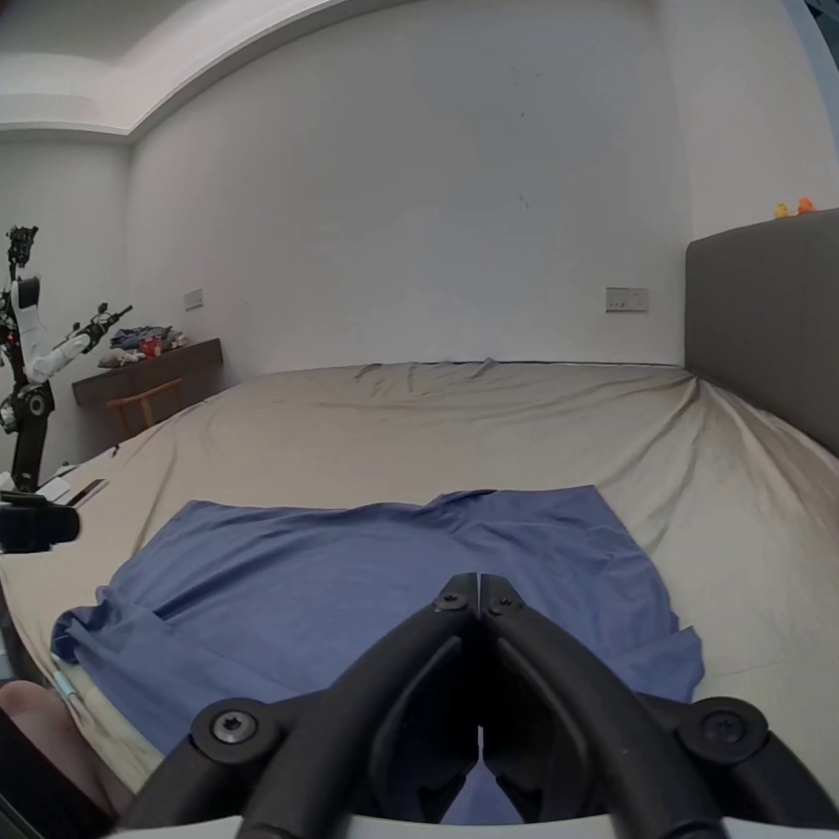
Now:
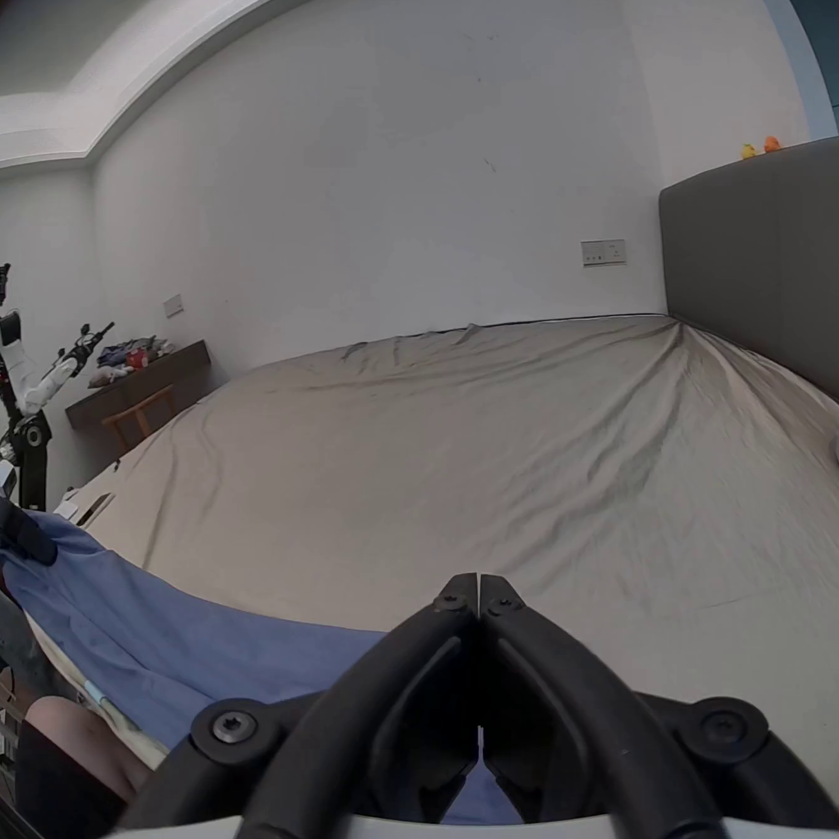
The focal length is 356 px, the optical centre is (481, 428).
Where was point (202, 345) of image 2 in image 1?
[217, 343]
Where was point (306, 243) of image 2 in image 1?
[333, 257]
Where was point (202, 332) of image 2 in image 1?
[218, 330]
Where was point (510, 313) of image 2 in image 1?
[528, 352]
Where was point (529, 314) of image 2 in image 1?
[547, 355]
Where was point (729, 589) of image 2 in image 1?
[737, 657]
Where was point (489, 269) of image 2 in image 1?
[512, 306]
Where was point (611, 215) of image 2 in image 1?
[637, 264]
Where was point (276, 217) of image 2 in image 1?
[307, 227]
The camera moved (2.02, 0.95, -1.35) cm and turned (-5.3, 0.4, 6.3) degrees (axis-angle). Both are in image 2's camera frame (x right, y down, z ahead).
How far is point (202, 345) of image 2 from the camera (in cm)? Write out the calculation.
Same point in image 1: (217, 343)
Lens distortion: too large to triangulate
Estimated depth: about 150.7 cm
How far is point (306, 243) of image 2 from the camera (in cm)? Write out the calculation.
Same point in image 1: (333, 257)
Lens distortion: too large to triangulate
Estimated depth: about 128.4 cm
